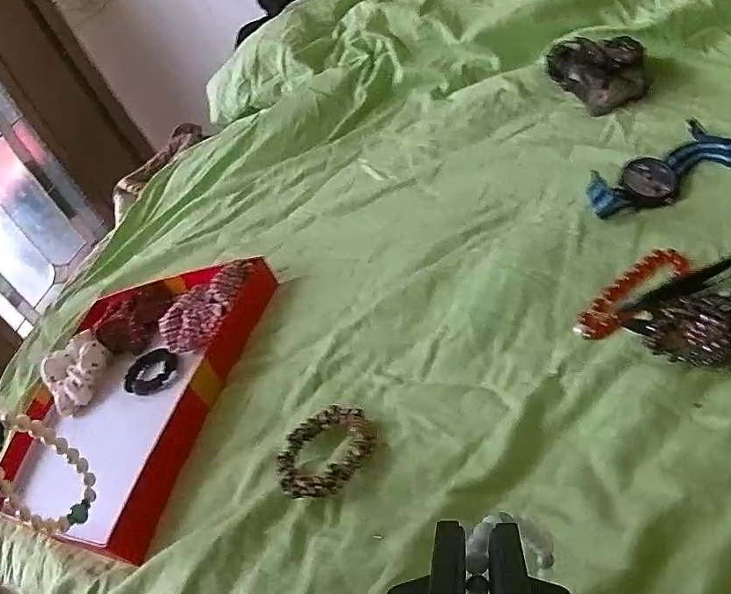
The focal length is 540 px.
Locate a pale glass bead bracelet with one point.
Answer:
[478,565]

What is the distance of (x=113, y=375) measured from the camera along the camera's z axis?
0.484 metres

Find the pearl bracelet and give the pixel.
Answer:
[64, 459]

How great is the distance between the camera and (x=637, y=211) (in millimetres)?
320

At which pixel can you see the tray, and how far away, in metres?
(188, 433), 0.356 metres

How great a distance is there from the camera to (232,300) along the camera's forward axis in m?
0.422

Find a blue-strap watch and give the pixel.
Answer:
(654,178)

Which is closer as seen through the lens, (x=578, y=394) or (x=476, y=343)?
(x=578, y=394)

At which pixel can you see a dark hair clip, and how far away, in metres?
[597,68], 0.421 metres

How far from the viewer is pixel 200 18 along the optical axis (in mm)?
1105

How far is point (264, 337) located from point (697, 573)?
0.337m

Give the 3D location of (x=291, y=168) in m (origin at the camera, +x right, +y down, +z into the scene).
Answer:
(-0.093, -0.159, 0.653)

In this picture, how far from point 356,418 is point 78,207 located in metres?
1.229

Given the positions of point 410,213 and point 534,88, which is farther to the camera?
point 534,88

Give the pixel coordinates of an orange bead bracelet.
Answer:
[632, 292]

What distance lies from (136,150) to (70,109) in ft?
0.780

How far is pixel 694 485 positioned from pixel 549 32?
0.508 metres

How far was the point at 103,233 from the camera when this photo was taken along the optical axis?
1.288 m

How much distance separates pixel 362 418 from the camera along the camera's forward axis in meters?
0.296

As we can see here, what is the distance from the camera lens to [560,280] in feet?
1.003

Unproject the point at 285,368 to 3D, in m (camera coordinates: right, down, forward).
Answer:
(-0.055, 0.048, 0.369)

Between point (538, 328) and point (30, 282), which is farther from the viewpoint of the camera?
point (30, 282)

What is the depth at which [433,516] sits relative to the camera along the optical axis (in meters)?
0.225
